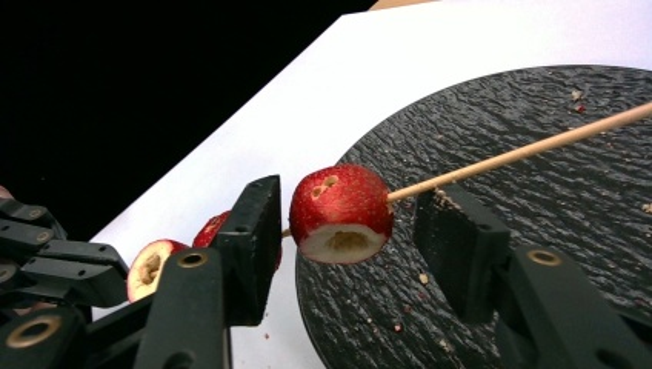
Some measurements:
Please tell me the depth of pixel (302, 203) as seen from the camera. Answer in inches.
Roughly 3.6 inches.
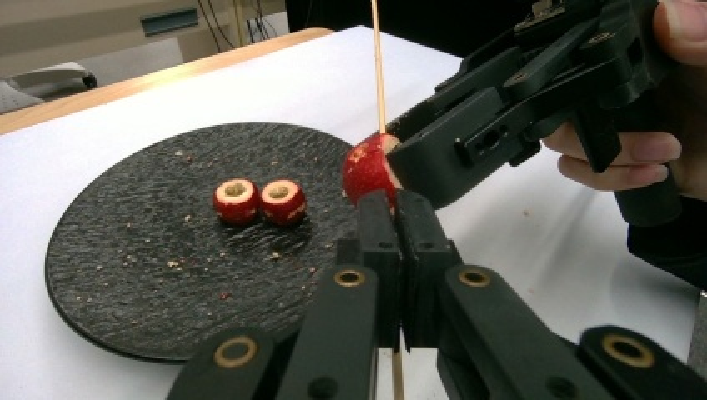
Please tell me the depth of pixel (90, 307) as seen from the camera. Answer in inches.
Roughly 7.1 inches.
